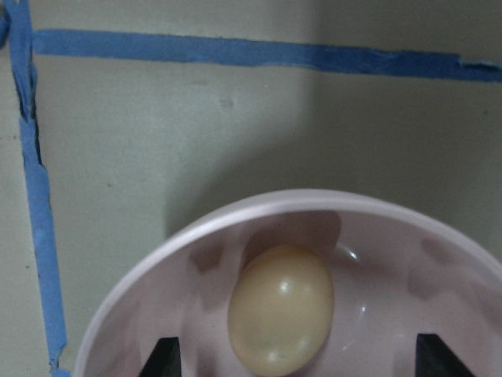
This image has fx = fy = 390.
What distance is the egg from the robot's fingertips?
A: 34 millimetres B: 68 millimetres C: 17 millimetres

C

